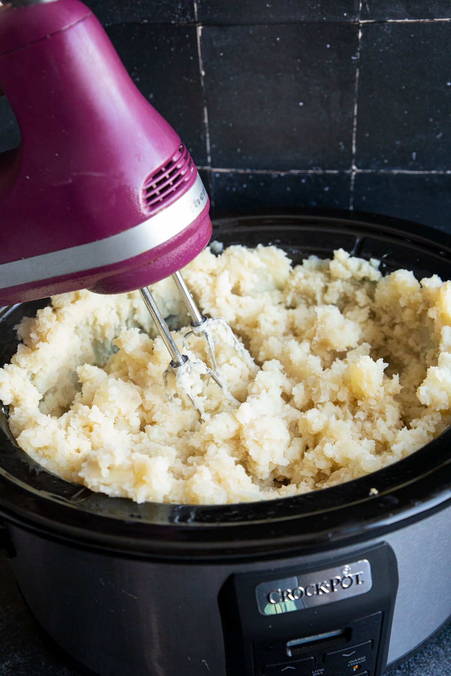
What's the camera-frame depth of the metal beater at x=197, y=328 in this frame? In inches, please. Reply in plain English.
24.3 inches from the camera.
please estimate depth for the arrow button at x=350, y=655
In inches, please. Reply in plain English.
It's about 21.5 inches away.
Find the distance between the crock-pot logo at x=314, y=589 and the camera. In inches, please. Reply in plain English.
Around 20.0 inches.
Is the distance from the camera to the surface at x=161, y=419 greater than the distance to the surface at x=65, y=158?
yep
